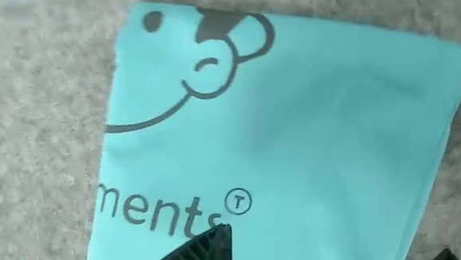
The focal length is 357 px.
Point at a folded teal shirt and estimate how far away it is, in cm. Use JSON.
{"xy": [312, 138], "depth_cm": 16.4}
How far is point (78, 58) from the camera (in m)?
0.18
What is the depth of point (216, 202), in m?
0.18
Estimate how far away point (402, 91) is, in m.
0.15
